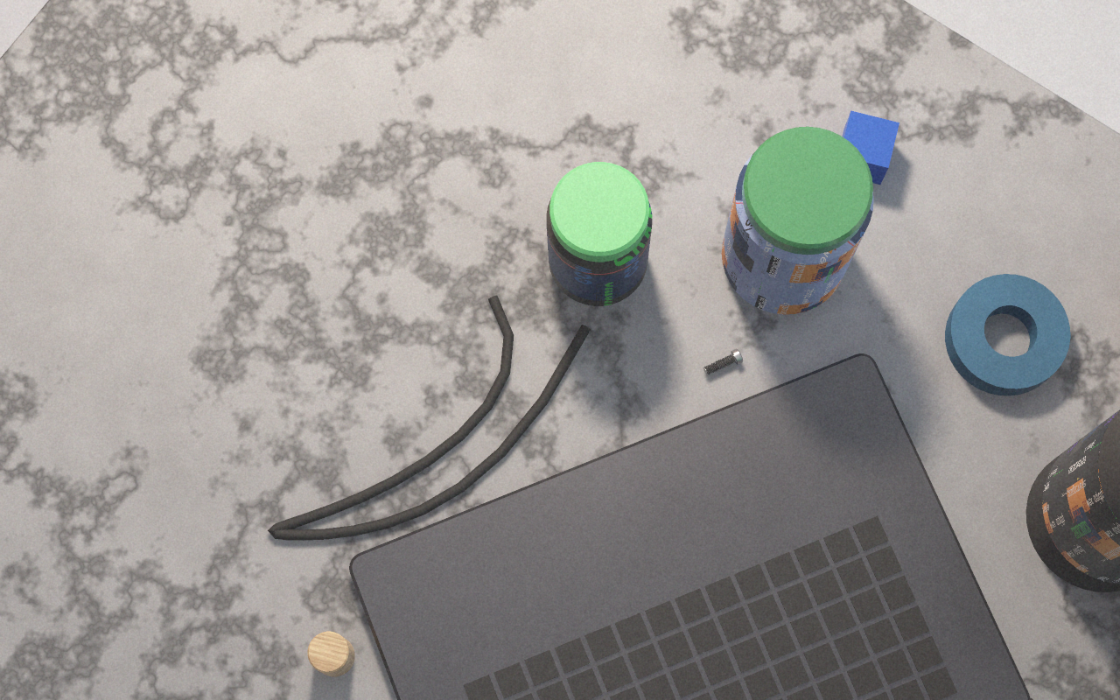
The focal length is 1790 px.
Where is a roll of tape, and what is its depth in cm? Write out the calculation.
Position in the image: (1022, 306)
Edge pixels: (963, 378), (1050, 291)
Span in the image = √((1050 - 963)² + (378 - 291)²) = 123 px
Physical span ≈ 7.6 cm
Distance = focal length × physical span / span in the image = 1790 × 7.6 / 123 = 110.6 cm
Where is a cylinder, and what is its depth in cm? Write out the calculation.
Position in the image: (331, 654)
Edge pixels: (309, 643), (352, 664)
Span in the image = √((352 - 309)² + (664 - 643)²) = 48 px
Physical span ≈ 2.7 cm
Distance = focal length × physical span / span in the image = 1790 × 2.7 / 48 = 100.7 cm
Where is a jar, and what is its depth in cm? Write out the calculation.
Position in the image: (796, 220)
Edge pixels: (735, 191), (856, 249)
Span in the image = √((856 - 735)² + (249 - 191)²) = 134 px
Physical span ≈ 7.5 cm
Distance = focal length × physical span / span in the image = 1790 × 7.5 / 134 = 100.2 cm
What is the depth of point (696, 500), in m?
1.06
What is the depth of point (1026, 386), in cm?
107.2
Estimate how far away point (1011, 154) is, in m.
1.13
